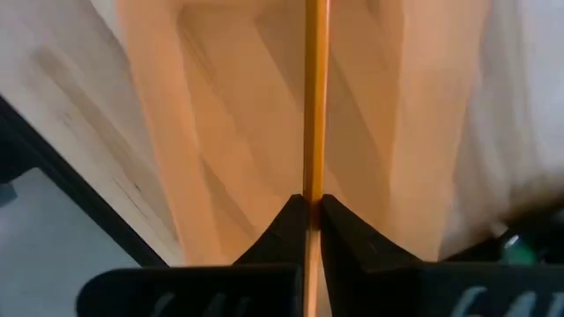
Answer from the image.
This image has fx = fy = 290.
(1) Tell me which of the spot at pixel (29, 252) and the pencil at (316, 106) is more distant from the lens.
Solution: The spot at pixel (29, 252).
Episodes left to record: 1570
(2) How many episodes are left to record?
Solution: 1570 episodes
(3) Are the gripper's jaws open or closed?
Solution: Closed on something thin
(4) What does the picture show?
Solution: A black gripper holds a thin orange stick, like a pencil, above a light orange box-like object on a pale wooden surface.
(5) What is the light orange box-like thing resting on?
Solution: The light orange box-like thing is on a pale wooden surface.
